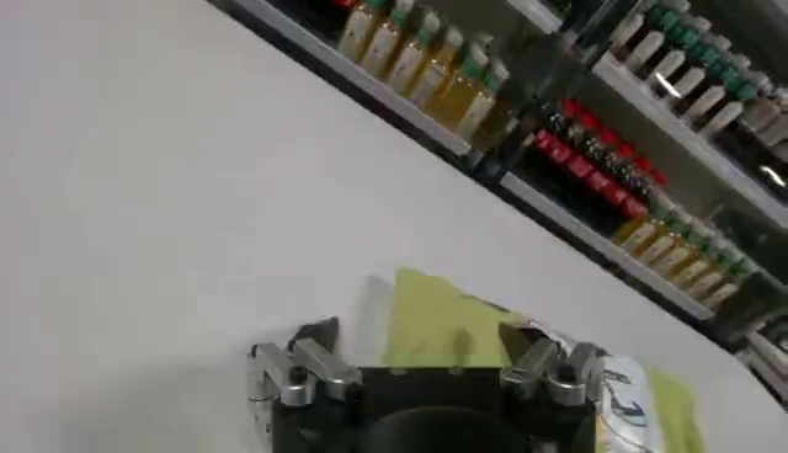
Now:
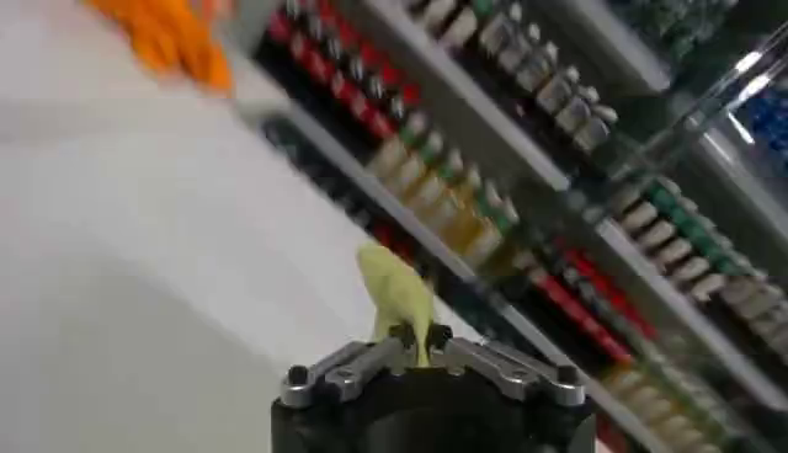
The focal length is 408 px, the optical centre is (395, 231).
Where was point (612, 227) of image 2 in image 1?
[613, 66]
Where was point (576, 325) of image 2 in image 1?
[582, 183]
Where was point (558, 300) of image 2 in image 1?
[560, 159]
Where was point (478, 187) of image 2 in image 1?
[460, 46]
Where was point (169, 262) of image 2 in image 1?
[27, 60]
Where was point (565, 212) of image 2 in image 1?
[558, 59]
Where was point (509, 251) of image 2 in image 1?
[501, 115]
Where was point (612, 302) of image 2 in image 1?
[620, 153]
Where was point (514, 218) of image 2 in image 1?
[503, 75]
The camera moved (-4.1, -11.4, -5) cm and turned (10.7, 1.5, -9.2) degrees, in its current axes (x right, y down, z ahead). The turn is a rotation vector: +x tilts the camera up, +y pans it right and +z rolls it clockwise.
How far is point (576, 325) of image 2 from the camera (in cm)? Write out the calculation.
In image 1: (582, 183)
Lens distortion: small
Without the rotation = (582, 183) rotated by (-10.7, -1.5, 9.2) degrees = (569, 289)
Shift in y = 289 - 325 = -36 px
Pixels from centre = 289 - 231 = 58 px
Depth = (focal length × move down - pixels from centre × move ahead) / shift = (408 × (-11.4) - 58 × (-5)) / (-36) = (-4651.2 - (-290)) / (-36) = -4361.2 / (-36) = 121.1 cm
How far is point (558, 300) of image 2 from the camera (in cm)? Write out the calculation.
In image 1: (560, 159)
Lens distortion: small
Without the rotation = (560, 159) rotated by (-10.7, -1.5, 9.2) degrees = (549, 262)
Shift in y = 262 - 300 = -38 px
Pixels from centre = 262 - 231 = 31 px
Depth = (focal length × move down - pixels from centre × move ahead) / shift = (408 × (-11.4) - 31 × (-5)) / (-38) = (-4651.2 - (-155)) / (-38) = -4496.2 / (-38) = 118.3 cm
